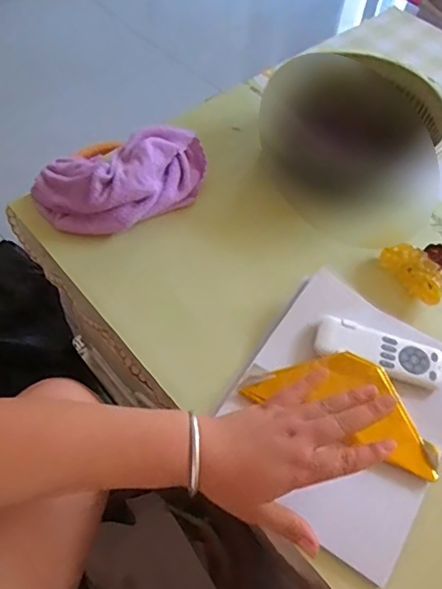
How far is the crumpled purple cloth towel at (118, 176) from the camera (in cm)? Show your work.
Edge pixels: (39, 210), (205, 153)
Physical size ~ 21.5 cm
Size in the image = sqrt((205 - 39)**2 + (210 - 153)**2) = 176 px
Focal length ~ 530 px
Distance from the camera = focal length * physical size / size in the image = 530 * 21.5 / 176 = 64.7 cm
